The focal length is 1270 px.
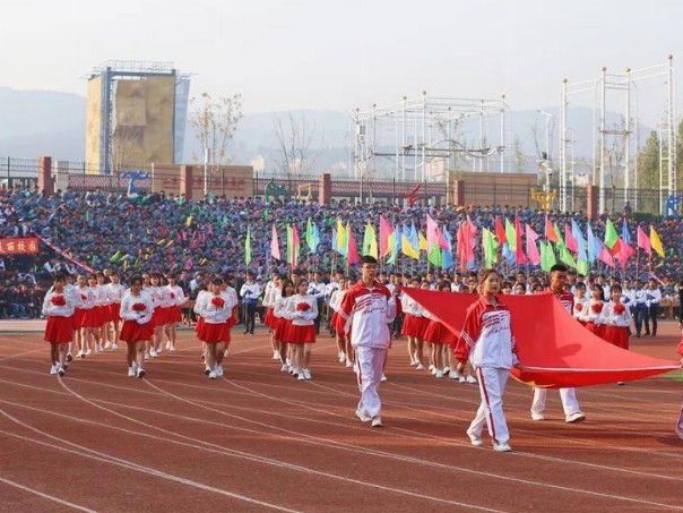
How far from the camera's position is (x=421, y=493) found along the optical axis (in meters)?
10.8

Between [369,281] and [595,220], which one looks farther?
[595,220]

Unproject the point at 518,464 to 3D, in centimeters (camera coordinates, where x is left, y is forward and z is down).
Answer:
(-175, 1253, 205)

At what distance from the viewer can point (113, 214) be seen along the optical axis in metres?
46.5

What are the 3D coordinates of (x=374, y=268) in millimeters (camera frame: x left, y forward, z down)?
(-420, 15989, 156)

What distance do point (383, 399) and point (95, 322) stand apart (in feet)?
31.1

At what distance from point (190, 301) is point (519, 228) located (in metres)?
13.6

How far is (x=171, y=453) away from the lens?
513 inches

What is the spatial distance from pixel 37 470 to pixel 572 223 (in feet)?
119

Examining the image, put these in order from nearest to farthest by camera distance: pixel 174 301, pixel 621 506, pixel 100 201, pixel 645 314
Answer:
pixel 621 506
pixel 174 301
pixel 645 314
pixel 100 201

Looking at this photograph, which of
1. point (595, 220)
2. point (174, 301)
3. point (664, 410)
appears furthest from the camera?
point (595, 220)

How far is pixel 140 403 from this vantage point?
17723 mm

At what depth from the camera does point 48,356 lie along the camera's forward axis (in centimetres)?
2656

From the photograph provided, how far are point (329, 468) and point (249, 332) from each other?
944 inches

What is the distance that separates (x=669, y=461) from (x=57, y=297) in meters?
12.1

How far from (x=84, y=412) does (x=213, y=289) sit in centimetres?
618

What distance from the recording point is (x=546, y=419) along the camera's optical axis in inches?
649

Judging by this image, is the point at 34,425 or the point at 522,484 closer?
the point at 522,484

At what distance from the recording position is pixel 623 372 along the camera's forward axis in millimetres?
15081

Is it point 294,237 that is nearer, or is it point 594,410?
point 594,410

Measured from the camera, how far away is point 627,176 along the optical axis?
70.9 meters

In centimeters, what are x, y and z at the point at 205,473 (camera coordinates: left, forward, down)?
(126, 1177, 201)

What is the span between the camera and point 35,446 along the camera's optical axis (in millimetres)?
13438
